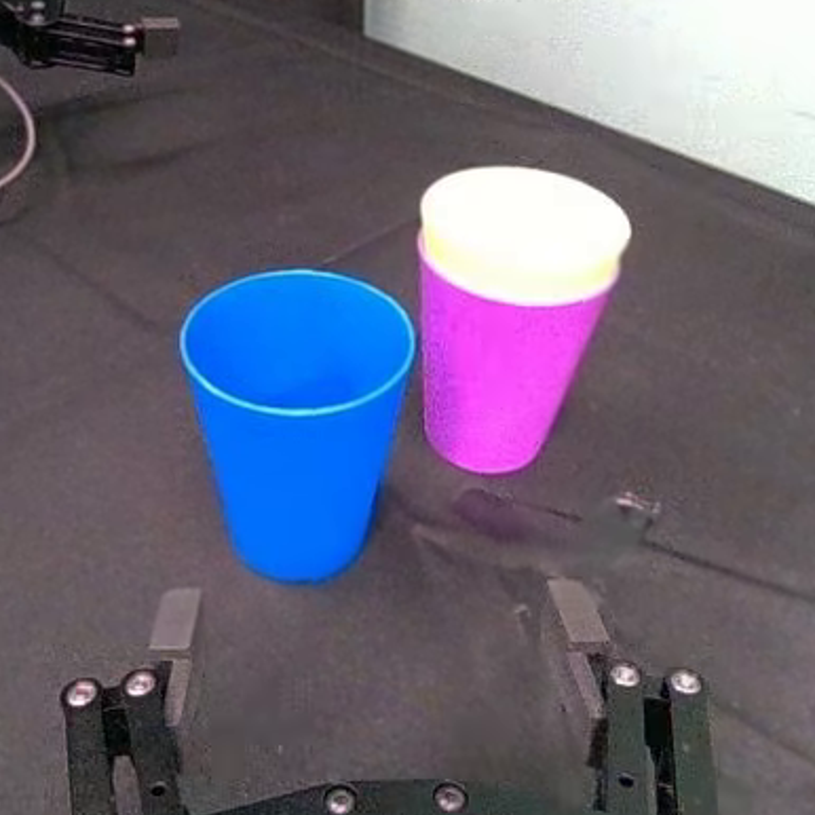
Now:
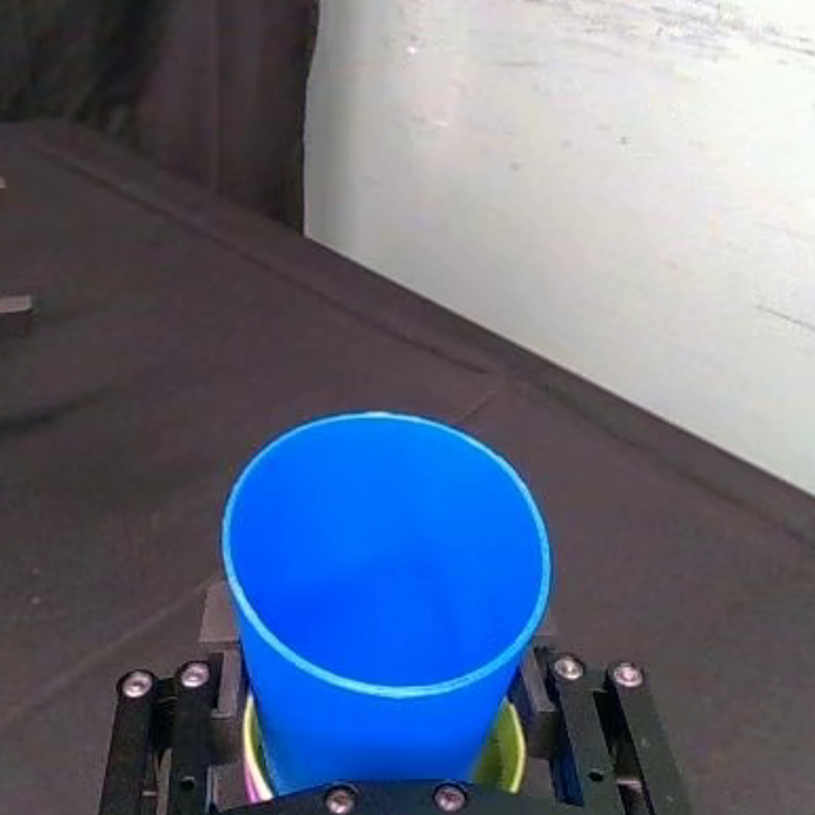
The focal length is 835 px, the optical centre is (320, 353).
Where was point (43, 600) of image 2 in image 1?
[198, 266]
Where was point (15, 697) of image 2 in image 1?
hidden
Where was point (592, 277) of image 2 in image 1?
[635, 98]
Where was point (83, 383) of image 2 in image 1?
[199, 135]
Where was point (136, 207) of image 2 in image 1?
[218, 18]
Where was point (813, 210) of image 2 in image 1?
out of view
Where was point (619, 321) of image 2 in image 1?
[660, 140]
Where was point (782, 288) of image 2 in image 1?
out of view
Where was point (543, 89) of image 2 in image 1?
out of view
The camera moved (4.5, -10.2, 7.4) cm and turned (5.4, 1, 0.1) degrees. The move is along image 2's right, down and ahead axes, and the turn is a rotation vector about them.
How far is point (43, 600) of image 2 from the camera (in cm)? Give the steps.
Same point in image 1: (198, 266)
Lens distortion: small
Without the rotation = (198, 266) rotated by (-5.4, -1, -0.1) degrees = (184, 345)
Shift in y = 345 - 600 = -255 px
Pixels from centre = 345 - 353 = -8 px
Depth = (focal length × move down - pixels from centre × move ahead) / shift = (835 × (-10.2) - (-8) × 7.4) / (-255) = (-8517 - (-59.2)) / (-255) = -8457.8 / (-255) = 33.2 cm
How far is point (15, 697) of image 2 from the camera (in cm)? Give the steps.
Same point in image 1: hidden, so can't triangulate
Depth ≈ 29.2 cm
